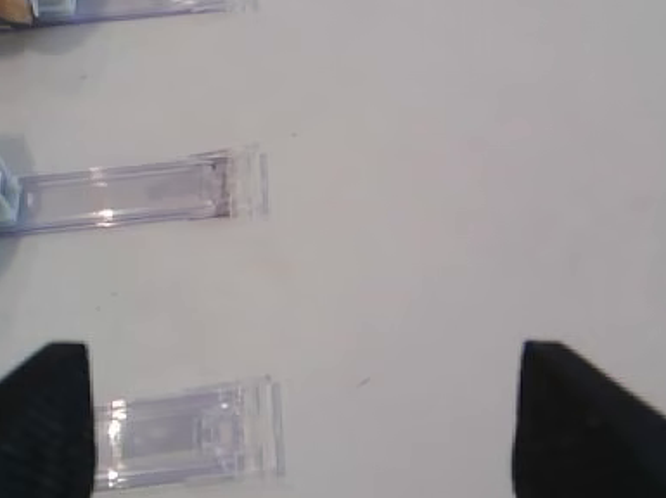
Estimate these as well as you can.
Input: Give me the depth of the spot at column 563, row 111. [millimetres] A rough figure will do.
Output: 422
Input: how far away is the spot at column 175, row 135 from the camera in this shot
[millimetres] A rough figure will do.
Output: 425
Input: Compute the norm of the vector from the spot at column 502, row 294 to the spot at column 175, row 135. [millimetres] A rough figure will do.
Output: 181
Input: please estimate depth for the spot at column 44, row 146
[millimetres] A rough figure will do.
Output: 424
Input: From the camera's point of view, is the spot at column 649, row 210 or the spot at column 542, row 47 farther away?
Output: spot at column 542, row 47
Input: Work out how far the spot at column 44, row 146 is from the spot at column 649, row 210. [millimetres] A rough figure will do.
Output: 294
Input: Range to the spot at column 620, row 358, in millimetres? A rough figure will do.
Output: 344
